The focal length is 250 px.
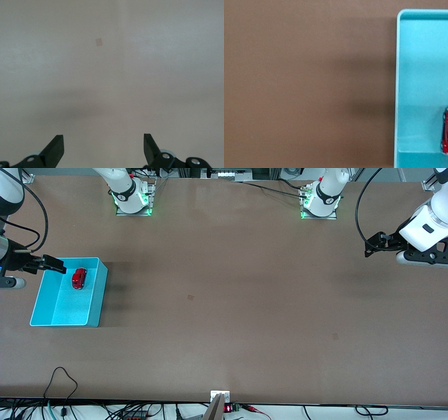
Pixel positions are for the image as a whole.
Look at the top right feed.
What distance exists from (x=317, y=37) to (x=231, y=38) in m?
0.183

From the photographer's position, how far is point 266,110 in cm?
58.7

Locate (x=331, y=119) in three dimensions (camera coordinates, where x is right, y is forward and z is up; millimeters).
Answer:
(-8, 566, -80)

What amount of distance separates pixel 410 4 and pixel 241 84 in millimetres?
397

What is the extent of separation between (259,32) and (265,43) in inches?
1.00

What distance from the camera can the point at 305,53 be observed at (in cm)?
54.3

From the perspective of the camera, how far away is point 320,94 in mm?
557

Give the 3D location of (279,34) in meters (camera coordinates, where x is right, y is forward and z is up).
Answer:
(-0.115, 0.543, 0.102)

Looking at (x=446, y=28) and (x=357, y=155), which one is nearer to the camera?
(x=446, y=28)

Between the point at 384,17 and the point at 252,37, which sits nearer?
the point at 384,17

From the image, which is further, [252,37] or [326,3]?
[252,37]

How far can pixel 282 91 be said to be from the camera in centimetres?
57.0

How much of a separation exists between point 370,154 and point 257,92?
0.289 meters

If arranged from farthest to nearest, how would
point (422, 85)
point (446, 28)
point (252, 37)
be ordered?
point (252, 37), point (422, 85), point (446, 28)

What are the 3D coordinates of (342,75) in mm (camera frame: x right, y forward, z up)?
(14, 539, 18)

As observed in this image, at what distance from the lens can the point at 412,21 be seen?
1.604 ft

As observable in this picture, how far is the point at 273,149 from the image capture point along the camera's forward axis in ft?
1.990

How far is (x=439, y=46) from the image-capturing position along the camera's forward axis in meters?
0.491

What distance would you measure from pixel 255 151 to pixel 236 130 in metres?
0.066

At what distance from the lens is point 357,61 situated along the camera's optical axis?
52.7 centimetres

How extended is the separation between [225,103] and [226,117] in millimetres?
34

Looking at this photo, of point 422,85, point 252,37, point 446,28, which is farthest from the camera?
point 252,37

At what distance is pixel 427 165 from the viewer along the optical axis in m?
0.503
